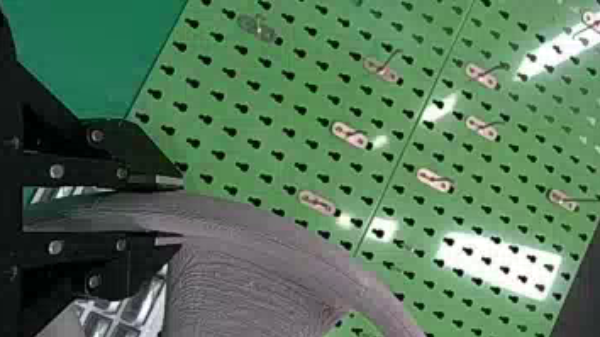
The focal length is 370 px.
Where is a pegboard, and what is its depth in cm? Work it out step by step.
Pixel: (517, 131)
Edge pixels: (171, 36), (594, 228)
Size in the image = sqrt((594 - 171)**2 + (228 - 36)**2) = 465 px
Physical size ~ 85.8 cm
Depth = focal length * physical size / size in the image = 370 * 85.8 / 465 = 68.3 cm
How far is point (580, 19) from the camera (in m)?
0.726
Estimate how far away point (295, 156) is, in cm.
62.2
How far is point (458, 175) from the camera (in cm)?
67.4
